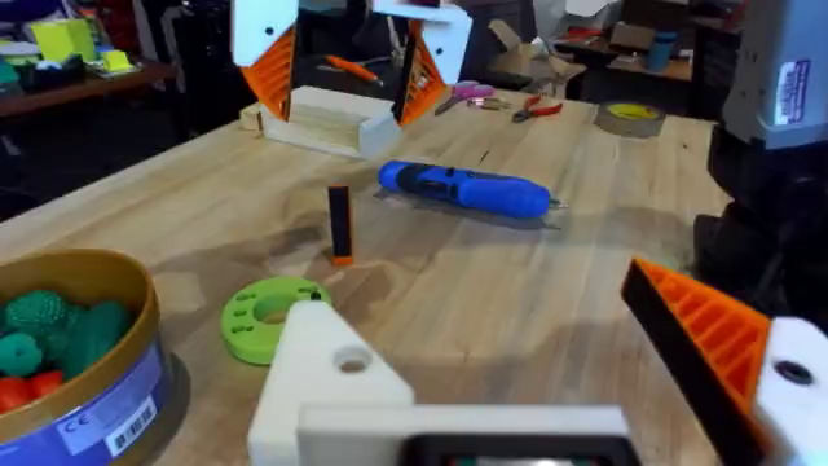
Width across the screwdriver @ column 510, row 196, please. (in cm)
It measures about 4.2 centimeters.
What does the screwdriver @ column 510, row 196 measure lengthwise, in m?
Around 0.226 meters, longest side.
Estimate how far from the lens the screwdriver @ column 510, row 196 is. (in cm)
Depth: 52.2 centimeters.
